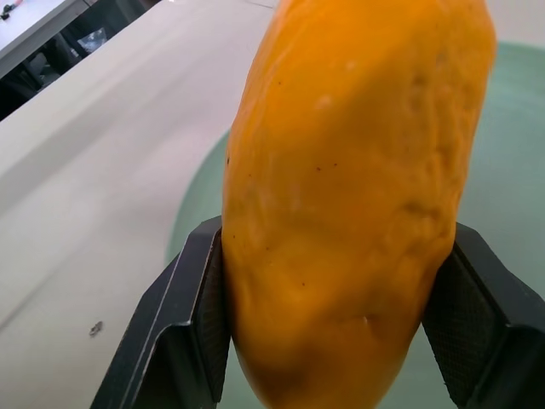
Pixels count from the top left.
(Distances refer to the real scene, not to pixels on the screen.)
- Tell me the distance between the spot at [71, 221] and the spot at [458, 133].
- Straight line: 259 millimeters.
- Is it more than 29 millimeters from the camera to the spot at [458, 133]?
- yep
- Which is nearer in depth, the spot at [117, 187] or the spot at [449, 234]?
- The spot at [449, 234], I think.
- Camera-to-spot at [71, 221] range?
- 245 millimeters, roughly.
